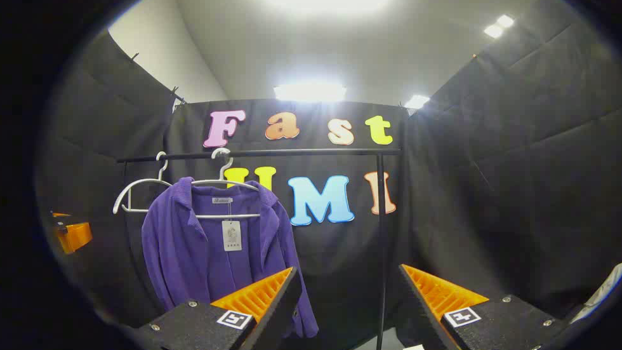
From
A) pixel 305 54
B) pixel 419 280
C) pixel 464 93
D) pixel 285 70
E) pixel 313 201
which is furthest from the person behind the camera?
pixel 285 70

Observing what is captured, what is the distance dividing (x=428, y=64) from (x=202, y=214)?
10.073 feet

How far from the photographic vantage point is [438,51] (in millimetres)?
1756

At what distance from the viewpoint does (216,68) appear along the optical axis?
228.8 cm

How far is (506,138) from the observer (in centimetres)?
46.2

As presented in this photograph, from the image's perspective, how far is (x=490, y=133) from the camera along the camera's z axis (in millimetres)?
544

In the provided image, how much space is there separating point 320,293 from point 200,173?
107.4 centimetres

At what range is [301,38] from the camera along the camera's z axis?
185.2 cm

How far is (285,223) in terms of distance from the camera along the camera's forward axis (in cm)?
56.3

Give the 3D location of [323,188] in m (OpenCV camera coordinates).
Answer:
(0.069, 0.090, 1.149)

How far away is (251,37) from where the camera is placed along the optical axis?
1770 mm

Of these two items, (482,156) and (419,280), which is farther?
(482,156)

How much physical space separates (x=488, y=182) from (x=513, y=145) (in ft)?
0.662

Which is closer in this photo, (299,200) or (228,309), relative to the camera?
(228,309)

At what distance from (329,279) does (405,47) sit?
2754 millimetres

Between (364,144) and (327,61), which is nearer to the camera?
(364,144)

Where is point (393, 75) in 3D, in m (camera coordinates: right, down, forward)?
(1.145, -1.681, 2.505)

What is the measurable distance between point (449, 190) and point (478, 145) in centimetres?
31.2

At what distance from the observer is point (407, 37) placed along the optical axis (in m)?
1.637

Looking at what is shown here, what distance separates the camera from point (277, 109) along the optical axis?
54.46 inches

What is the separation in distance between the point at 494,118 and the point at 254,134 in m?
1.333

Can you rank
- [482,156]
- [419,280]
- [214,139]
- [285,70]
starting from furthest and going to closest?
[285,70] → [214,139] → [482,156] → [419,280]

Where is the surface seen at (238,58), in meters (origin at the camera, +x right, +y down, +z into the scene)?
(-1.029, -1.692, 2.160)
